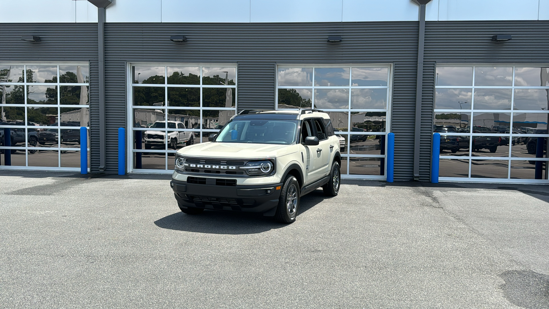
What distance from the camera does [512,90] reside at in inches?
496

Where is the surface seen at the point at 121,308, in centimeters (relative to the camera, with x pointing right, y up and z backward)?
(-135, -137, -388)

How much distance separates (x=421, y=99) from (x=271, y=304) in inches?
389

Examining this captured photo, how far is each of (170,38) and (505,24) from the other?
966cm

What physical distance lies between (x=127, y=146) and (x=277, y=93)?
4.83 m

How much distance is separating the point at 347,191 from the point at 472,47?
577 cm

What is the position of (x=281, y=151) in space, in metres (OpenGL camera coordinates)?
(0.11, 0.04, -7.07)

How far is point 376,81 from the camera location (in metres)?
12.9

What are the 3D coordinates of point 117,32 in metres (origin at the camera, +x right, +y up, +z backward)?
(-4.77, 3.70, -13.26)

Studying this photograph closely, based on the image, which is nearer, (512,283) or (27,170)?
(512,283)

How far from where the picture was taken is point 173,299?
409cm

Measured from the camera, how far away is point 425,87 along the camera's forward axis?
12508mm

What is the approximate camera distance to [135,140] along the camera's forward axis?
13594mm

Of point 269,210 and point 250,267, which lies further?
point 269,210

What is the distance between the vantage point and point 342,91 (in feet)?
42.5

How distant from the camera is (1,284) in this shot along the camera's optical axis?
4355 millimetres

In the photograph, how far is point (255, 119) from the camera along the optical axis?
8.38 meters

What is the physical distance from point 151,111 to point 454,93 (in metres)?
9.03

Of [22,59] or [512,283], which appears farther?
[22,59]

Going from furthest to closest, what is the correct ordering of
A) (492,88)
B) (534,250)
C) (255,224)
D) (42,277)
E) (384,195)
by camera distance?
1. (492,88)
2. (384,195)
3. (255,224)
4. (534,250)
5. (42,277)

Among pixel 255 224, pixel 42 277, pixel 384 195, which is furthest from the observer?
pixel 384 195

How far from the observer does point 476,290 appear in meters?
4.41

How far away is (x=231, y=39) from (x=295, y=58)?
1.99m
